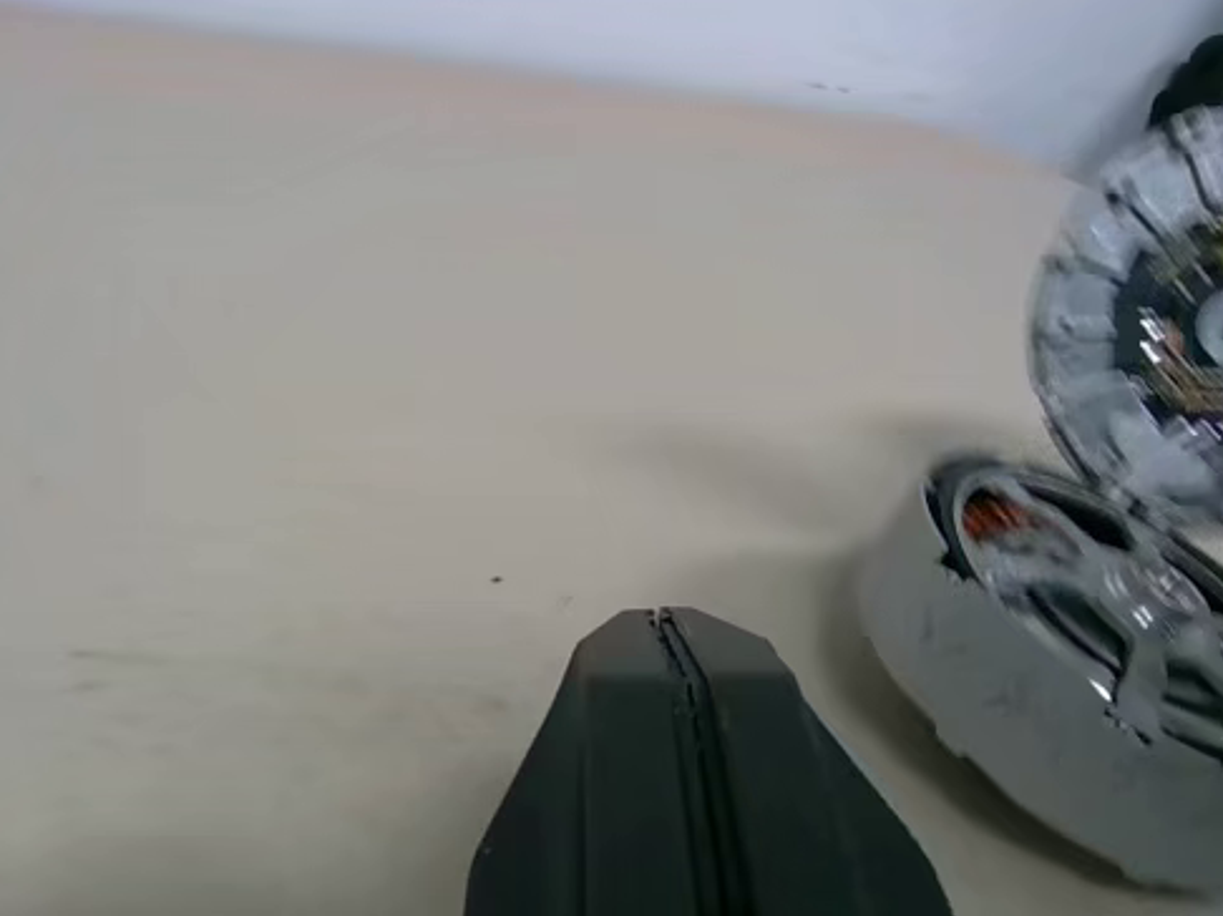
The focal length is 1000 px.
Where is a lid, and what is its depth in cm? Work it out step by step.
Pixel: (1206, 373)
Edges: (1206, 109), (1206, 522)
Size in the image = 522 - 109 = 413 px
True size: about 7.5 cm
Depth = focal length * true size / size in the image = 1000 * 7.5 / 413 = 18.2 cm
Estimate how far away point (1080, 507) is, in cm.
18.9
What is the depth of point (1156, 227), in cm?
18.4
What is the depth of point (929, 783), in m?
0.16
